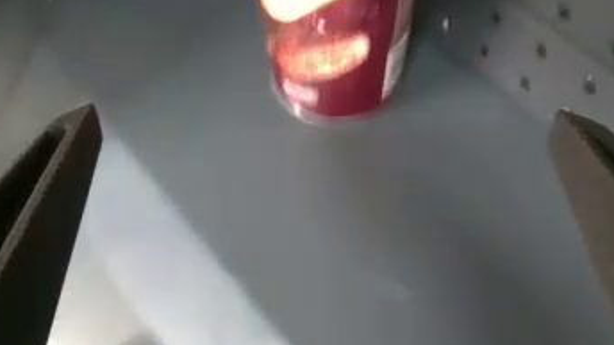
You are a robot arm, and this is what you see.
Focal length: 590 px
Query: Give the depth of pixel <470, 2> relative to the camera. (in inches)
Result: 10.3
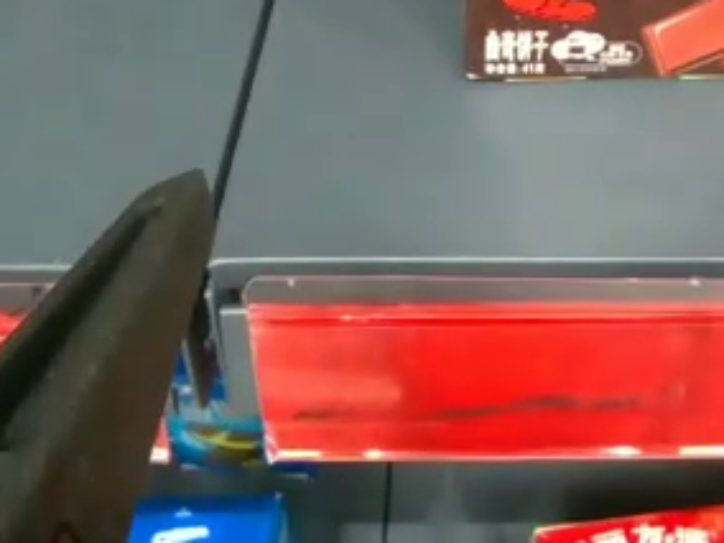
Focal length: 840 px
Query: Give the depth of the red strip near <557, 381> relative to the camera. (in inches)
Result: 7.4
